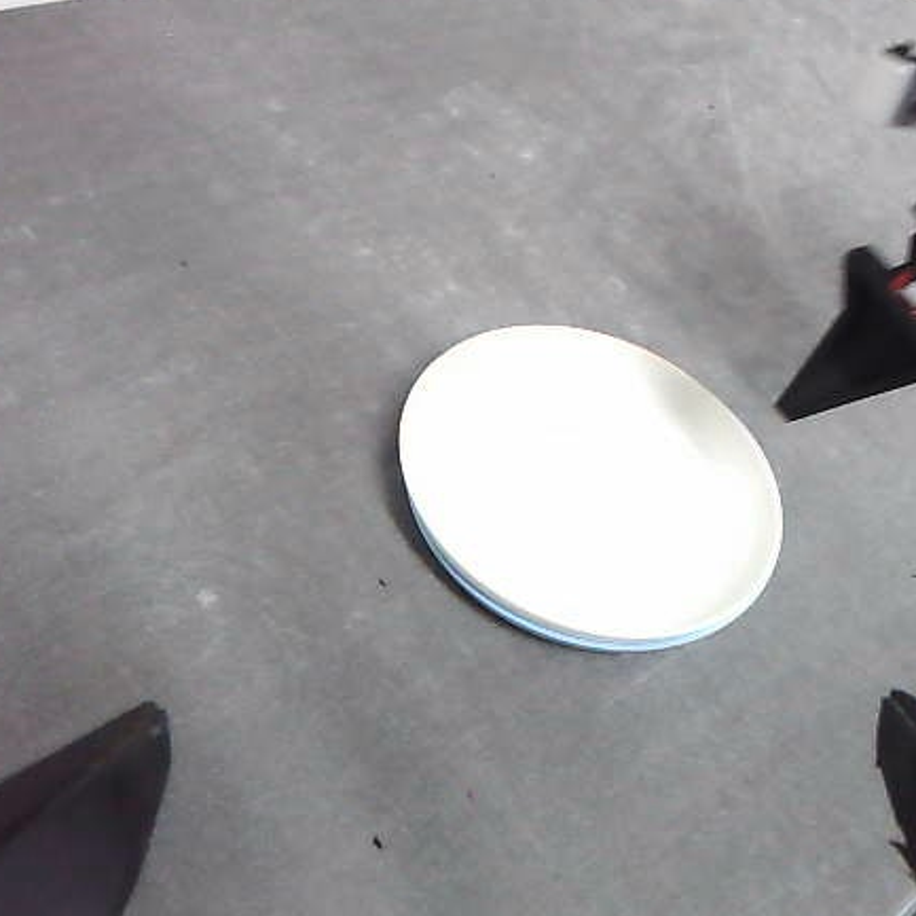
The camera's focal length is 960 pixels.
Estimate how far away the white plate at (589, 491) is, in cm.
48.5
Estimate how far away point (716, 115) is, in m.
0.779
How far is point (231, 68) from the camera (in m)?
0.685
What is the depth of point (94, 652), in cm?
41.4
